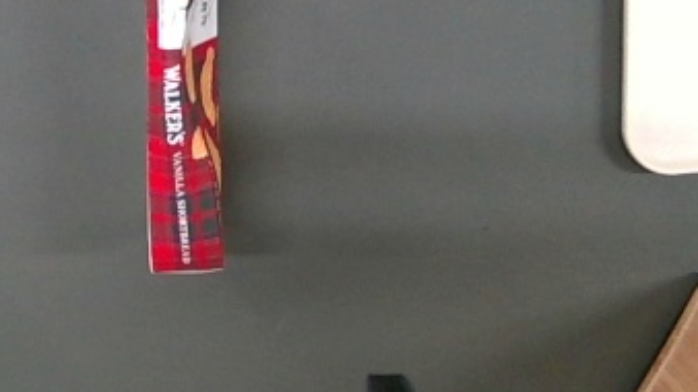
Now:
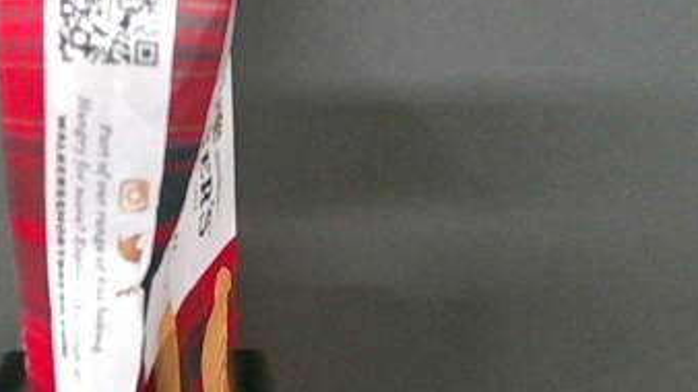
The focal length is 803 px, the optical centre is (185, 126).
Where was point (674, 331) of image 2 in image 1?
[414, 90]
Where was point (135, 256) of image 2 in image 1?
out of view
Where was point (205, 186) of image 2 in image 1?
[204, 6]
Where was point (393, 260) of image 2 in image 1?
[287, 51]
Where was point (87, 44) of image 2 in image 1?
out of view
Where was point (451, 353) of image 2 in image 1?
[313, 97]
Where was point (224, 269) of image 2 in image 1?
[210, 48]
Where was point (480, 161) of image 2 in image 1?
[326, 7]
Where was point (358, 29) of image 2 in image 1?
out of view
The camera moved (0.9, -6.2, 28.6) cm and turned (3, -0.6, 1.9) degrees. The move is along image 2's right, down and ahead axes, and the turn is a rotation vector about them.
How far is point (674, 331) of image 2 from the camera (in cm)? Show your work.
Same point in image 1: (414, 90)
Lens distortion: small
Corrected for the turn = (414, 90) rotated by (-3, 0.6, -1.9) degrees = (422, 124)
Parallax in x = 422 - 674 = -252 px
Pixels from centre = 422 - 185 = 237 px
Depth = (focal length * move right - pixels from centre * move ahead) / parallax = (803 * 0.9 - 237 * 28.6) / (-252) = (722.7 - 6778.2) / (-252) = -6055.5 / (-252) = 24.0 cm
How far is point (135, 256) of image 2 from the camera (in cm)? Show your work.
Same point in image 1: out of view, so can't triangulate
Estimated depth ≈ 12.1 cm
